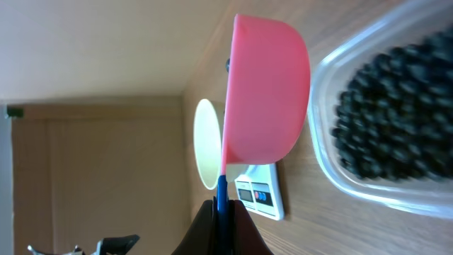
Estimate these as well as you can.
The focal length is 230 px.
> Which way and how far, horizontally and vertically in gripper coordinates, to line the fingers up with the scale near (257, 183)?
Shift 58 millimetres right and 196 millimetres down.
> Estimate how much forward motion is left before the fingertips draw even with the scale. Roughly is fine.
Close to 265 millimetres.
